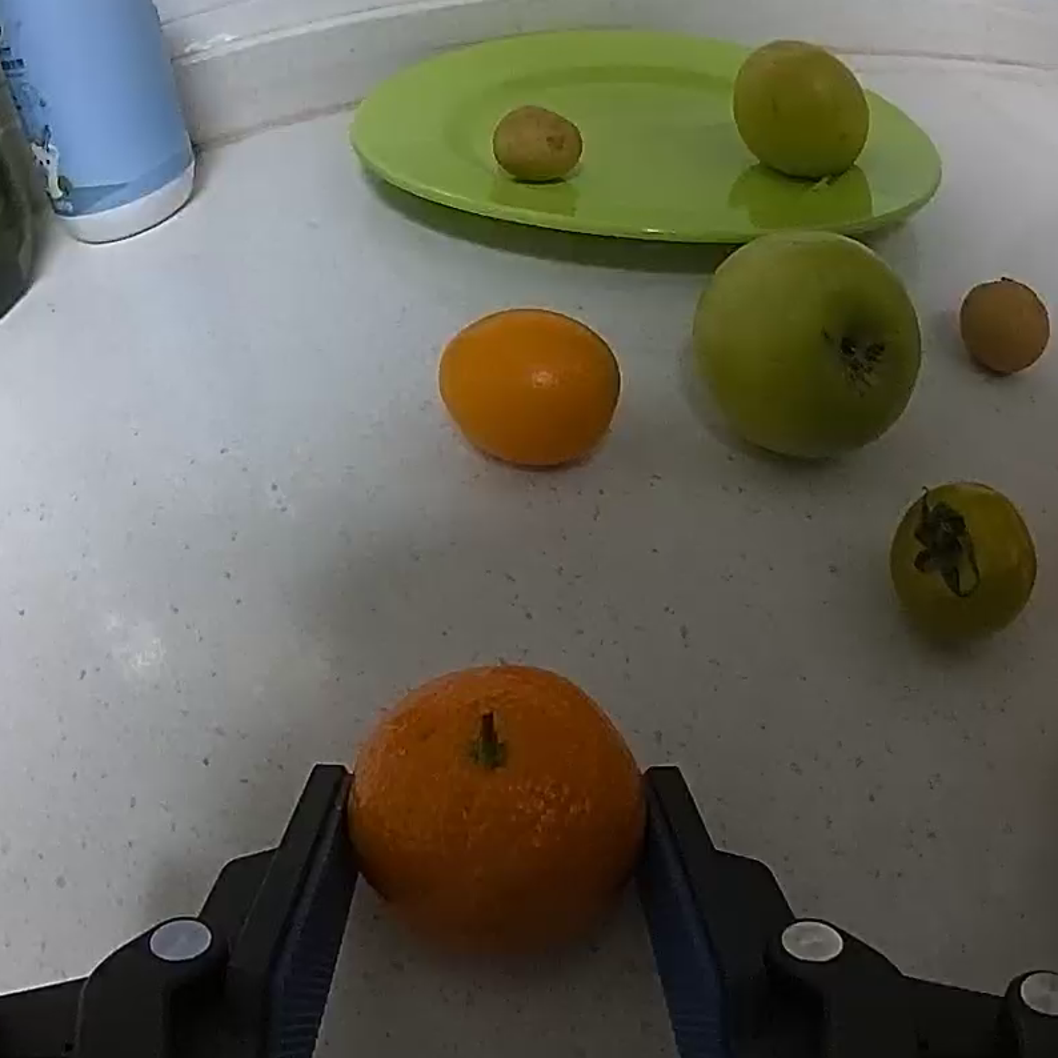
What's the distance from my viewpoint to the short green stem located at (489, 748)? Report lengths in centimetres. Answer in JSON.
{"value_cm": 10}
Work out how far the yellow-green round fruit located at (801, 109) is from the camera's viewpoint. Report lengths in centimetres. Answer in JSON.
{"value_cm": 23}
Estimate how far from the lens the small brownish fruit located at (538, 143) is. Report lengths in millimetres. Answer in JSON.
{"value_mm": 237}
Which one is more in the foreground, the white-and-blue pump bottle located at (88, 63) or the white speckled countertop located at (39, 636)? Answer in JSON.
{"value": "white speckled countertop"}
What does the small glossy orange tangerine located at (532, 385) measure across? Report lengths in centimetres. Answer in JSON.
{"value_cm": 4}
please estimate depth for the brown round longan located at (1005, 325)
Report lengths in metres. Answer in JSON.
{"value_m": 0.18}
